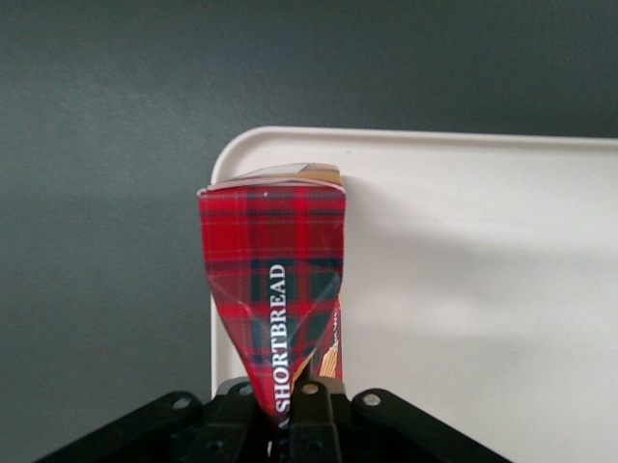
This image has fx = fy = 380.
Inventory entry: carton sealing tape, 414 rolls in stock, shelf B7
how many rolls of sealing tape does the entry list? The entry lists 414 rolls.
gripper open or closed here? Closed on the package
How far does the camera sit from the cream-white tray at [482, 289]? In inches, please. approx. 8.8 inches
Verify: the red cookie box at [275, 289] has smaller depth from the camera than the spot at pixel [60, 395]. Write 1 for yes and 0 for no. 1
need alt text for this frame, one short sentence A gripper holds a crumpled red tartan shortbread box over the edge of a cream-white tray.
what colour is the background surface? The background surface is dark grey with a slight green tint.
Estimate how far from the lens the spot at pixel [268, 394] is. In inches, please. approx. 4.4 inches
